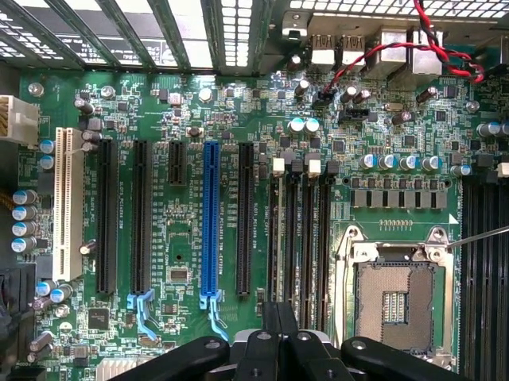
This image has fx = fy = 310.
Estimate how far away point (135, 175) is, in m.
0.187
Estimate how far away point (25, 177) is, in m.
0.186
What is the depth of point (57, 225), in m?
0.175
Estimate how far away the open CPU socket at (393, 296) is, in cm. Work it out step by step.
Physical span ≈ 8.0 cm
Endpoints: (332, 296), (452, 297)
Span in the image = √((452 − 332)² + (297 − 296)²) = 120 px
Depth = focal length × physical span ÷ span in the image = 310 × 8.0 ÷ 120 = 20.7 cm
